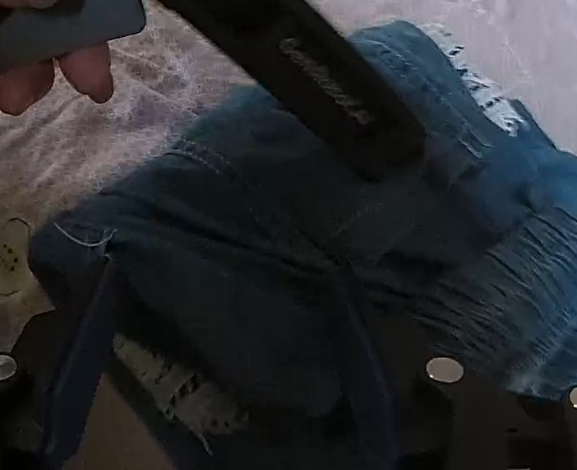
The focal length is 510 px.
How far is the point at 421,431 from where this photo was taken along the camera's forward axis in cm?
7.5

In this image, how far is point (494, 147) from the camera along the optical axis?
0.185 m

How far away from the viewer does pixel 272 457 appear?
13.7 centimetres

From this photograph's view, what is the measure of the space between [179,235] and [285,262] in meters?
0.030

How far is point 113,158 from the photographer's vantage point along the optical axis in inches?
7.48

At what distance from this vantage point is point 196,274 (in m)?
0.135

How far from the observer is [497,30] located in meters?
0.326

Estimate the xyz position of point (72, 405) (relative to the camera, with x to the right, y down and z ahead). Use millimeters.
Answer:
(-35, 31, 78)

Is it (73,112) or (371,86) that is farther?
(73,112)

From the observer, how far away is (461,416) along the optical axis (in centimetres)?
7.3

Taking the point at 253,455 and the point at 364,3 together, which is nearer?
the point at 253,455

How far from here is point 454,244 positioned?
15.5 cm

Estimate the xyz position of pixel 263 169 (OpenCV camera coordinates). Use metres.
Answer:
(-0.008, -0.020, 0.151)

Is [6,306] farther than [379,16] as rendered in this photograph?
No

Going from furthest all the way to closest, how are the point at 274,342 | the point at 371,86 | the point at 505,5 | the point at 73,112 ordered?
the point at 505,5, the point at 73,112, the point at 274,342, the point at 371,86

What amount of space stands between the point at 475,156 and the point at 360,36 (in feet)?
0.235

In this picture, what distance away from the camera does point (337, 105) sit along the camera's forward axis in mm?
109

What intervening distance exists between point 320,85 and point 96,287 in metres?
0.065

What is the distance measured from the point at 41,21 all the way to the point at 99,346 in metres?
0.085

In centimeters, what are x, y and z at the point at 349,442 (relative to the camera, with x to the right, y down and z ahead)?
(1.9, 6.0, 13.7)

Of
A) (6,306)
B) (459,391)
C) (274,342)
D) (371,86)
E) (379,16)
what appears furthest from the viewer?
(379,16)
